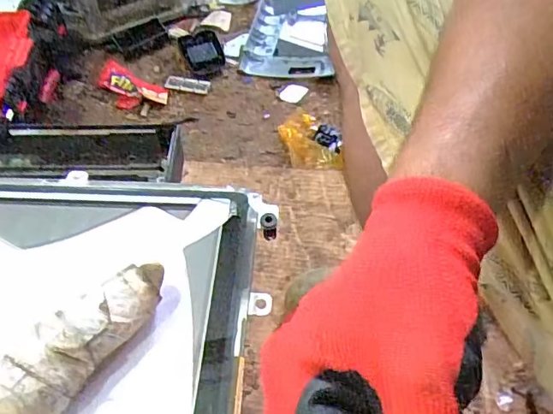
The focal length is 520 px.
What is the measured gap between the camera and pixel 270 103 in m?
0.964

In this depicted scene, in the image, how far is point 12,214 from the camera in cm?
36.7

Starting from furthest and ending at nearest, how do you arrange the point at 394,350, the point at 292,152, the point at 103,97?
the point at 103,97 > the point at 292,152 > the point at 394,350

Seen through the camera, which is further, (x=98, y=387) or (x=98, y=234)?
(x=98, y=234)

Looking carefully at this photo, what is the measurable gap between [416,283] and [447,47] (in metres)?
0.150

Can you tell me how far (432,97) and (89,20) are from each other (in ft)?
3.074

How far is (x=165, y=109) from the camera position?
38.09 inches

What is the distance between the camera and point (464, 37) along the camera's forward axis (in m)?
0.269

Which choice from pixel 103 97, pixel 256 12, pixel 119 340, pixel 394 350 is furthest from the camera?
pixel 256 12

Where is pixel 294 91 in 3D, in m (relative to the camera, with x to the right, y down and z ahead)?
(0.035, -0.220, 0.985)

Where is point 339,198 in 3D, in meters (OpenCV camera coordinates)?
(0.098, -0.014, 0.799)

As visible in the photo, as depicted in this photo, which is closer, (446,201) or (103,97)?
(446,201)

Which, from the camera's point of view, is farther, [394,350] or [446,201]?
[446,201]

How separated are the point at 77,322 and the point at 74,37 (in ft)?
2.887

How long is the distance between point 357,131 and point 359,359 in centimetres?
25.9

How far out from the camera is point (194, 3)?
1124 mm

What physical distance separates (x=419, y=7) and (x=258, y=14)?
822 millimetres

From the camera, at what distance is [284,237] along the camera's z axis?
0.764 metres

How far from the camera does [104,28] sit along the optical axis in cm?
104.2

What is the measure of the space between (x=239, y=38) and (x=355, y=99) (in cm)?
73.1

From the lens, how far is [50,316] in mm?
289

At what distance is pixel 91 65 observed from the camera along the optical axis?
100.7 cm

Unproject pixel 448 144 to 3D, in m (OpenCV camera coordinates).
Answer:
(0.078, -0.028, 0.233)
